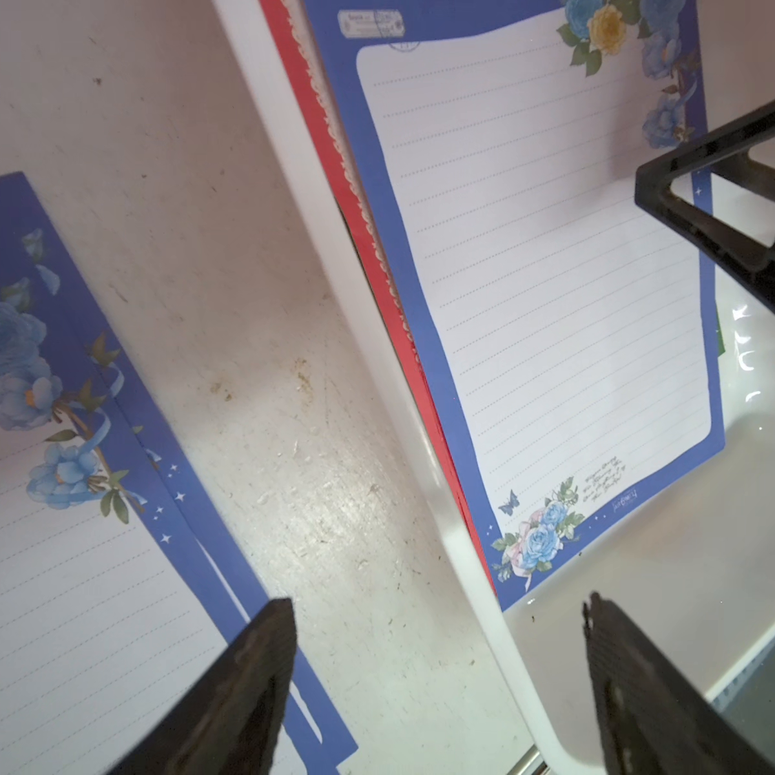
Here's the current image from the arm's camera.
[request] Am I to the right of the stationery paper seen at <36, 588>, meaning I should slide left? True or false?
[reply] True
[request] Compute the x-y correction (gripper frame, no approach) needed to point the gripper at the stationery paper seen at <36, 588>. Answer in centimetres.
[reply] 13.2cm left / 3.3cm down
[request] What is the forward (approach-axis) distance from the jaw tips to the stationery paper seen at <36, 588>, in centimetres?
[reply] 3.6cm
